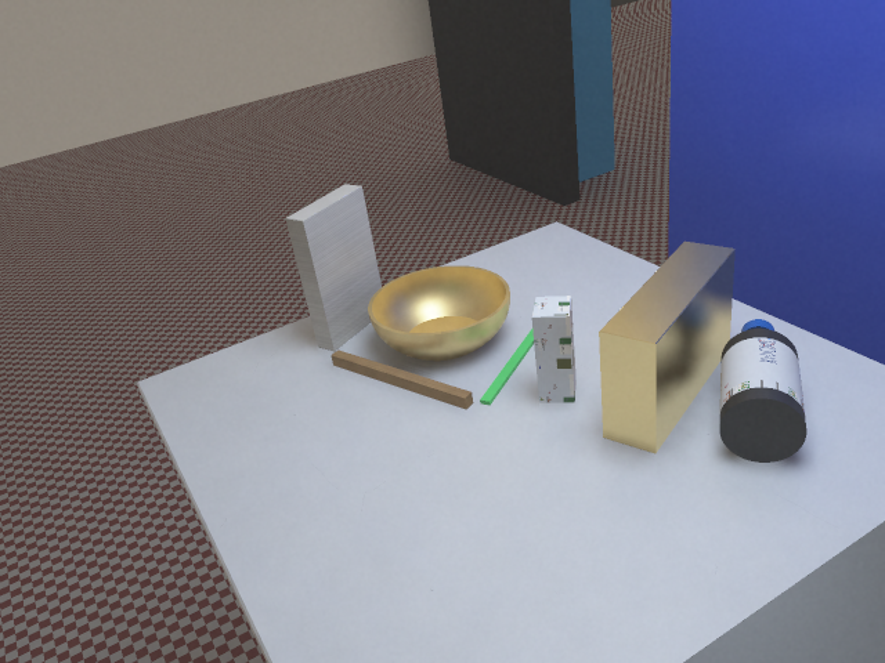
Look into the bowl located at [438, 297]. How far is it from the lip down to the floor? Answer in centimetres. Approximately 5 cm
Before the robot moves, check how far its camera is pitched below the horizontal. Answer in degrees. Approximately 30°
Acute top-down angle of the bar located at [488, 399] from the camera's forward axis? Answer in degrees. Approximately 32°
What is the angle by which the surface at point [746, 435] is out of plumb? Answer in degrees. Approximately 0°
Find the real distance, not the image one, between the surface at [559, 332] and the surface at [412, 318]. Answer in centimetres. Approximately 25 cm
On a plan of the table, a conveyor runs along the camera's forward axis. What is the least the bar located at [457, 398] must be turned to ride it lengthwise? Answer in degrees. Approximately 49°
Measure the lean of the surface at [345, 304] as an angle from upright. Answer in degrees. Approximately 0°
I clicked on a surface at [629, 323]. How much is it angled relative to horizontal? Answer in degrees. Approximately 0°
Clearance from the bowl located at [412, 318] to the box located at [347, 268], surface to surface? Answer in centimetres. Approximately 3 cm
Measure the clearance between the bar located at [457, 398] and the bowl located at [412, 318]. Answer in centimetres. Approximately 2 cm
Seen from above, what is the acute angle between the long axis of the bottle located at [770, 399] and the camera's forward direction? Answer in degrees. Approximately 22°
